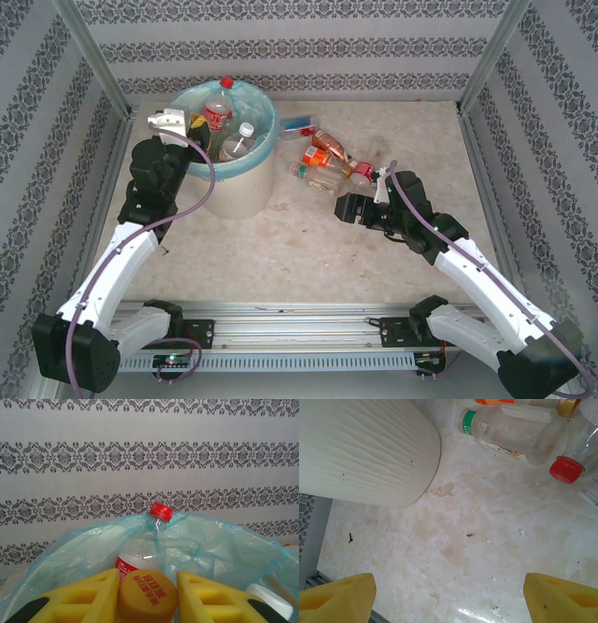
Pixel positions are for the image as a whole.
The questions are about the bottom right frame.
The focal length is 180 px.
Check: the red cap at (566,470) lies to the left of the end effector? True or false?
False.
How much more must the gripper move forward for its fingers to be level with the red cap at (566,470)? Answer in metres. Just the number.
0.127
